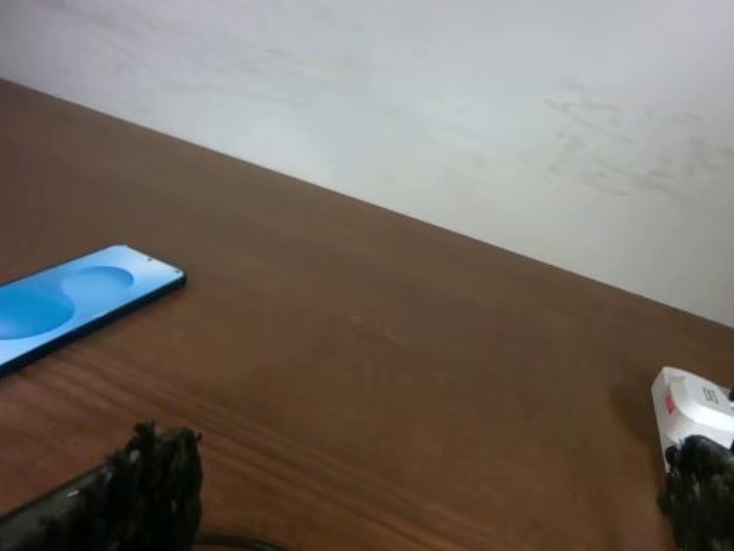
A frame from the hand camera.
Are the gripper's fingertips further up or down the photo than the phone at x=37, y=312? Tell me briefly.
In the photo, the gripper's fingertips appear further down.

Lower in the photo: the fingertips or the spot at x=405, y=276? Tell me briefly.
In the photo, the fingertips appear lower than the spot at x=405, y=276.

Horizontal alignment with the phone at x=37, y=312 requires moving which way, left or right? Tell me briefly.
From what I can see, left.

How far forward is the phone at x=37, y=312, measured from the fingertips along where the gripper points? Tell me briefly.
Estimated 0.210 m.

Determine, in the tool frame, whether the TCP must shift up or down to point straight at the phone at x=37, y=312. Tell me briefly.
Go down.

